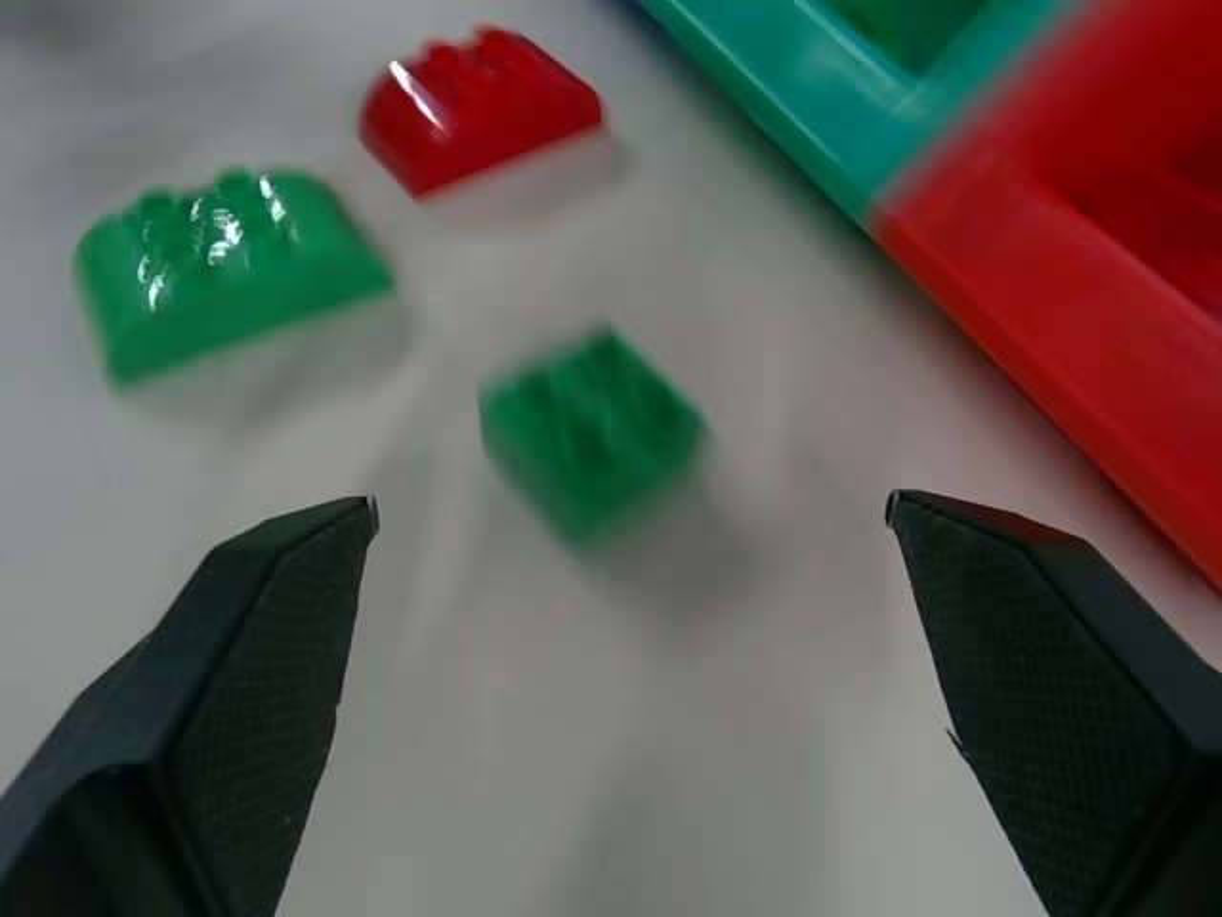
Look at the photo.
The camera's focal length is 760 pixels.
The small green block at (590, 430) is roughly 3.5 centimeters across.
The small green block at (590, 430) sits 14.2 centimeters from the camera.
